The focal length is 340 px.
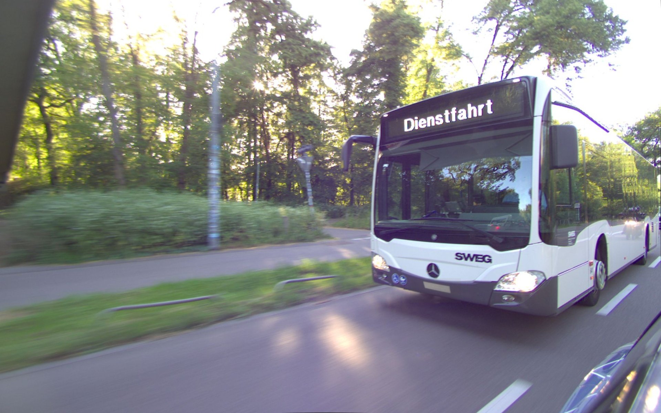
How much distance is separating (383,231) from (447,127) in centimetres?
177

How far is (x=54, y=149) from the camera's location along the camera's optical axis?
26467 mm

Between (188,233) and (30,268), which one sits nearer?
(30,268)

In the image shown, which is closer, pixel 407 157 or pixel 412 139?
pixel 412 139

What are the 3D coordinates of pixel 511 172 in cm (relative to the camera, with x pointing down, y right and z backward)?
(-45, 286, -528)

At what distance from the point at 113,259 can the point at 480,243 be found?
7374mm

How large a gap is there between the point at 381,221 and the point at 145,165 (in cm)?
1725

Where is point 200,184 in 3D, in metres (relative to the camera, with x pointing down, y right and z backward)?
(-1.00, -7.20, -19.54)

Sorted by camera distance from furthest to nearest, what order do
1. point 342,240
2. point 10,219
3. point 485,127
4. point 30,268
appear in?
point 342,240, point 10,219, point 30,268, point 485,127

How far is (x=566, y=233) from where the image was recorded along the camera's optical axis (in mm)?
3998

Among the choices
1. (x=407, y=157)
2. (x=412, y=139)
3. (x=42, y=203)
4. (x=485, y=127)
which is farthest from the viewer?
(x=42, y=203)

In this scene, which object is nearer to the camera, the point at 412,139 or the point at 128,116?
the point at 412,139

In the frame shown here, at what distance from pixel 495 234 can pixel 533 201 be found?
542 millimetres

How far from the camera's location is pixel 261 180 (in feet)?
90.0

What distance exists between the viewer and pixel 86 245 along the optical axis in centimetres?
753

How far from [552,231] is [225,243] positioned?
7.97 m

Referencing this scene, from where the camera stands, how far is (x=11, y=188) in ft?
111

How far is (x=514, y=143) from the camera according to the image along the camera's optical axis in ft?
13.6

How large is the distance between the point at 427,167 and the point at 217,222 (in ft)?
20.6

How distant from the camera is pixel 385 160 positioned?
18.5 feet

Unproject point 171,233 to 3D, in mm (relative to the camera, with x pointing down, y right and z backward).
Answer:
(786, -4027, -8886)

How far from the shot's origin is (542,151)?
12.4ft

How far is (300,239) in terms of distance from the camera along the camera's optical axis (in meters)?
11.6
